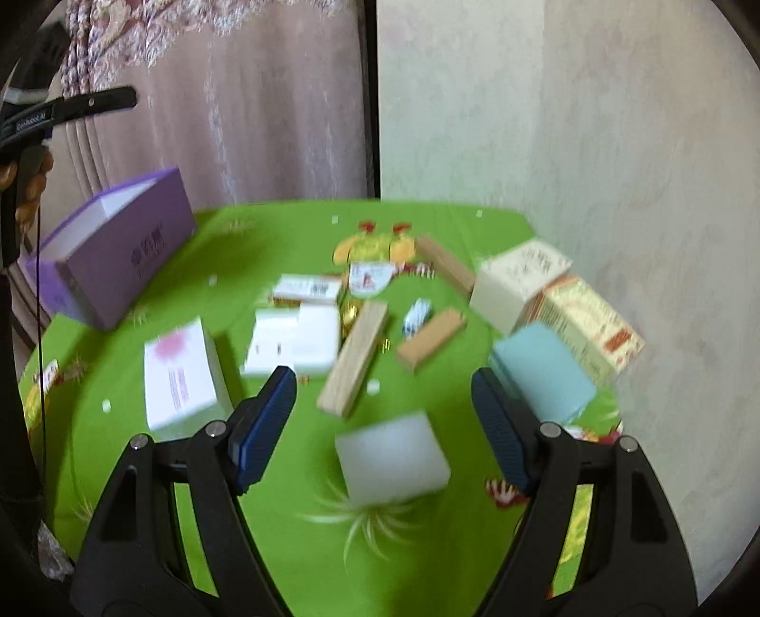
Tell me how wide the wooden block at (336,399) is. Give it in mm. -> 24 mm
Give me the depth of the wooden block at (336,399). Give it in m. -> 0.20 m
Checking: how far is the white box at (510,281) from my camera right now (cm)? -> 23 cm
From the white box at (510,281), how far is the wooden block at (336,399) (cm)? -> 17 cm
